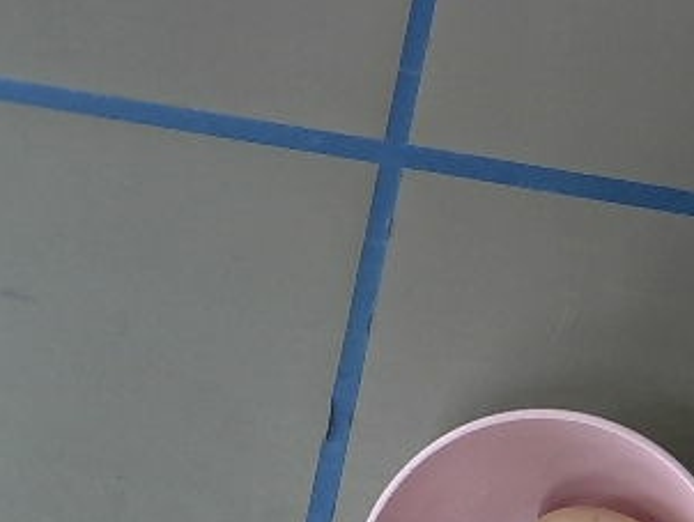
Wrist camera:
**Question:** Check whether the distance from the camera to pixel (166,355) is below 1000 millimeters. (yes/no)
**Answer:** yes

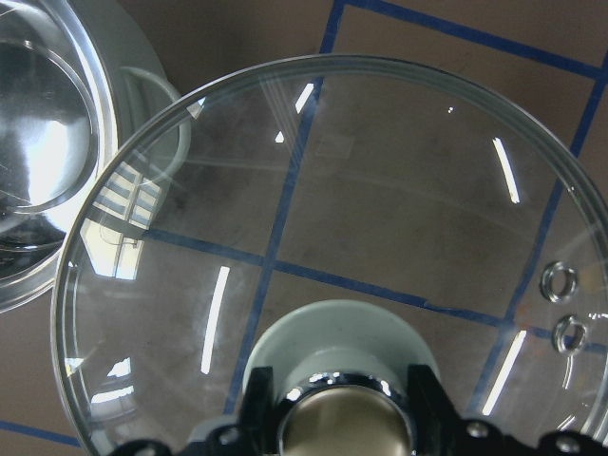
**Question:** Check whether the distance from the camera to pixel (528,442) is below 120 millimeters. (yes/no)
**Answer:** no

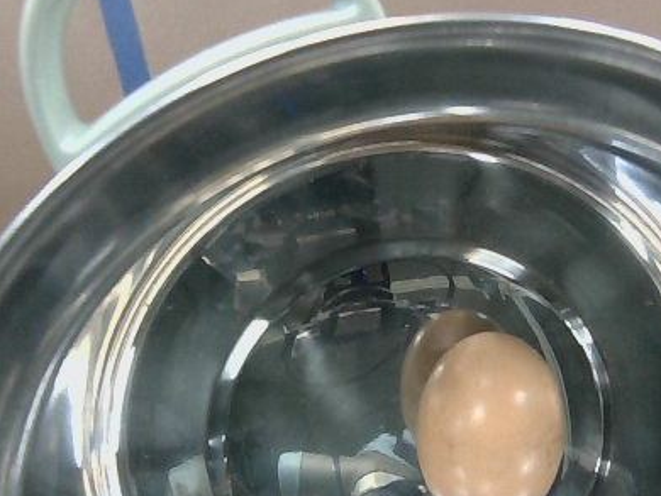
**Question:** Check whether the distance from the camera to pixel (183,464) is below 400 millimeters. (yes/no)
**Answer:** yes

